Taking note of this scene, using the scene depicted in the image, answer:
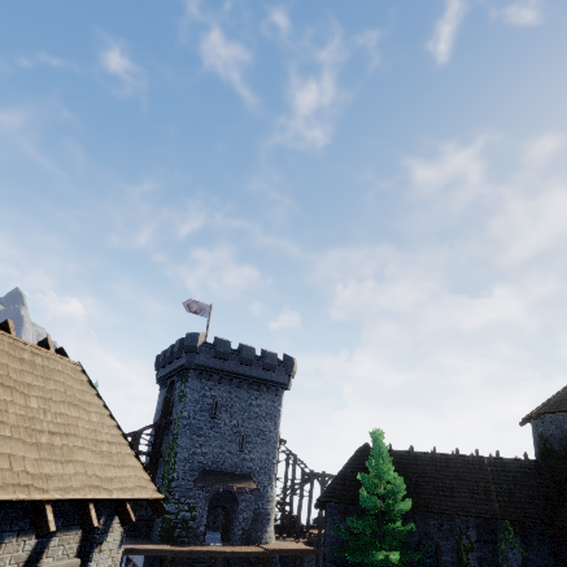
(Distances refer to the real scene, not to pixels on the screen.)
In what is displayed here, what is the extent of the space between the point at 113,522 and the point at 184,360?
28.3m

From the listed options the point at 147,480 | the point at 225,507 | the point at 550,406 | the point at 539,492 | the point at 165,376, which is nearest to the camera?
the point at 147,480

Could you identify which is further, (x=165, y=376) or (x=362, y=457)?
(x=165, y=376)

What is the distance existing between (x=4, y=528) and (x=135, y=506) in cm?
2957

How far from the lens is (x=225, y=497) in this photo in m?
35.0

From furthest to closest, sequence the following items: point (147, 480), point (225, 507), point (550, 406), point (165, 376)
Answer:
1. point (165, 376)
2. point (225, 507)
3. point (550, 406)
4. point (147, 480)

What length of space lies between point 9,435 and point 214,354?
30.3 m

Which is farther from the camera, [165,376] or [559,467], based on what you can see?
[165,376]

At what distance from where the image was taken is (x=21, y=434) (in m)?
7.90

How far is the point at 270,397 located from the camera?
39809 mm

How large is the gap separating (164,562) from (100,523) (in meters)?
24.9

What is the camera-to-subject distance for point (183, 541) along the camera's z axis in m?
31.4

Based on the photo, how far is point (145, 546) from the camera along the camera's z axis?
2808 cm

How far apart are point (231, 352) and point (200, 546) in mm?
16219

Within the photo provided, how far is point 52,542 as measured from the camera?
8135 mm

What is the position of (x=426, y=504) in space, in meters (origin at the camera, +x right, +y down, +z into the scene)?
(7.76, 12.17, 21.25)

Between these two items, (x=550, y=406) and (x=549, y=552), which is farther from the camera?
(x=550, y=406)

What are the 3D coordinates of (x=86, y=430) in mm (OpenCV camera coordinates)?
(-4765, 3650, 9866)

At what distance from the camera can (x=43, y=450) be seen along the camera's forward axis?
8160 millimetres

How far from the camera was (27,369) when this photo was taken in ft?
30.4

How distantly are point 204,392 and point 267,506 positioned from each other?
11.8 metres

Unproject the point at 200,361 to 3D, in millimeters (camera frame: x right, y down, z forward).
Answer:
(-7438, 7398, 37008)

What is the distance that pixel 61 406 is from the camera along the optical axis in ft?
31.3
